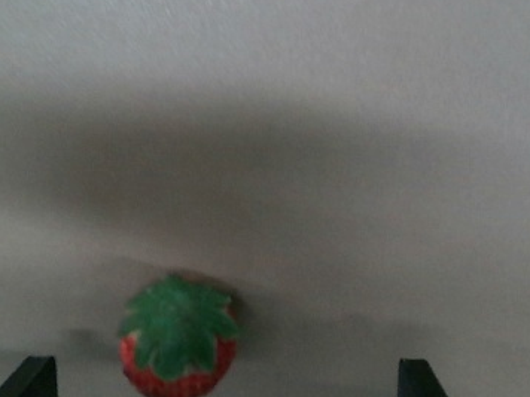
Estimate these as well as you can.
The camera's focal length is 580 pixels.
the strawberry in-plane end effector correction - Left: 1.2 centimeters; up: 1.9 centimeters.
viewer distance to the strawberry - 14.7 centimeters.
